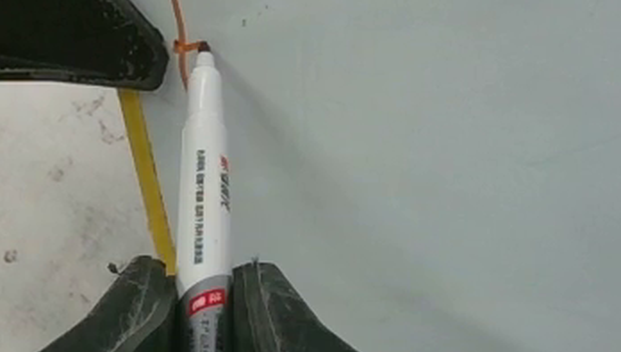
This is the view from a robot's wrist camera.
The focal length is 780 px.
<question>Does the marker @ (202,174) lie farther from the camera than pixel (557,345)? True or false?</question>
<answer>False.</answer>
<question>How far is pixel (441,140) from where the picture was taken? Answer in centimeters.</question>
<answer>19.3 centimeters.</answer>
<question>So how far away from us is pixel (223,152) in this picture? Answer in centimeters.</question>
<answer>15.4 centimeters.</answer>
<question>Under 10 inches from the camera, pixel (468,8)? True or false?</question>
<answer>True.</answer>
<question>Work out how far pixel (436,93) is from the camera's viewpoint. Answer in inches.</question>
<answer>7.4 inches.</answer>
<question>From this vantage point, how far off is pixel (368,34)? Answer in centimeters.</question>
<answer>18.3 centimeters.</answer>
